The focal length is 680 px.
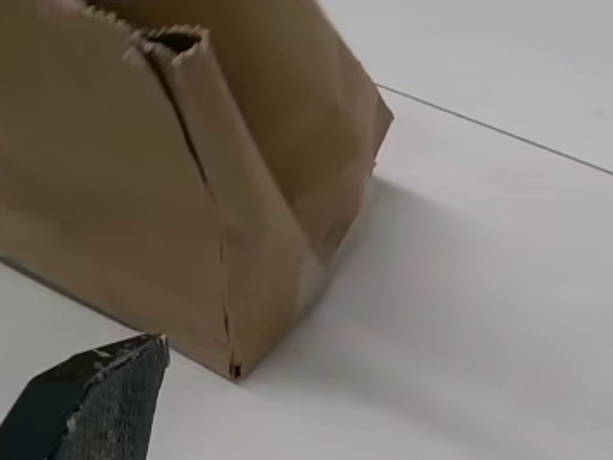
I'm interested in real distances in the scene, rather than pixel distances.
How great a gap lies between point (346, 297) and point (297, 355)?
0.03m

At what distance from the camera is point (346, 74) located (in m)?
0.19

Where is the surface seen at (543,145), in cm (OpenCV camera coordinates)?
(10.3, -3.6, 29.4)

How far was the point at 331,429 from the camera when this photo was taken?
0.18m

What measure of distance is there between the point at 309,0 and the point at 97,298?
110 millimetres

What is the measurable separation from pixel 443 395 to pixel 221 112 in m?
0.11

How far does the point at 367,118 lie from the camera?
20.0cm

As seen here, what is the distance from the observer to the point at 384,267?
0.23 m

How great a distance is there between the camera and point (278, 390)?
19.5 centimetres

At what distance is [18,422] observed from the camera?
69 millimetres

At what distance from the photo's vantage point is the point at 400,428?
18.5 cm

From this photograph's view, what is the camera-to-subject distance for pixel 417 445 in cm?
17.9

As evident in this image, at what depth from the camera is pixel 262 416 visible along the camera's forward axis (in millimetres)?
188

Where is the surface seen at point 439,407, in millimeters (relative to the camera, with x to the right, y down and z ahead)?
(38, 51, 189)

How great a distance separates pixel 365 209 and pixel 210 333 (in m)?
0.09

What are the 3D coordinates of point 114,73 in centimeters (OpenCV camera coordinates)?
(-3.5, -2.8, 12.7)
